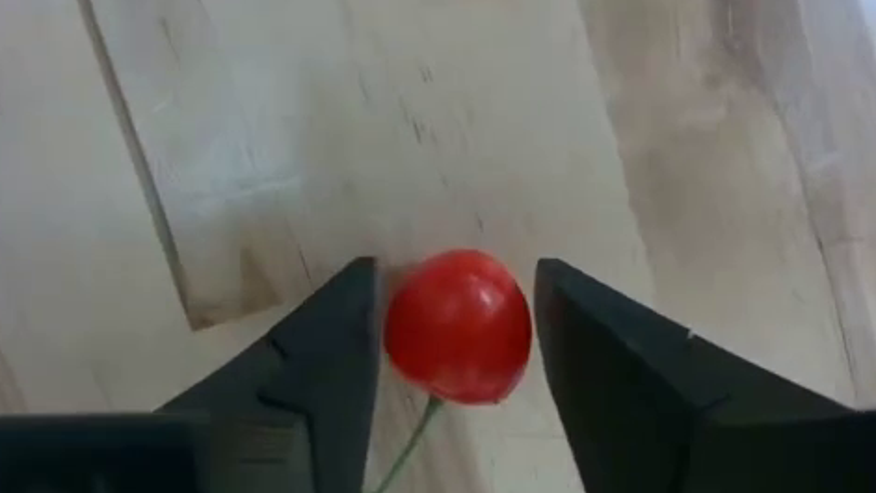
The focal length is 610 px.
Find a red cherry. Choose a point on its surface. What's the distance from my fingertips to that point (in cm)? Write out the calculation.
Where the fingertips would meet: pixel (476, 286), depth ≈ 10.9 cm
Red cherry: pixel (458, 319), depth ≈ 10.3 cm
Ahead = object depth - fingertip depth = 10.3 - 10.9 = -0.6 cm
Right of the fingertips ≈ -0.4 cm
Down from the fingertips ≈ 0.4 cm
Straight-line distance = √(ahead² + right² + down²) = √((-0.6)² + (-0.4)² + 0.4²) = 0.8 cm
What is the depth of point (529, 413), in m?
0.12
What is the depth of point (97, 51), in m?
0.10
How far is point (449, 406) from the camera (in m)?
0.12
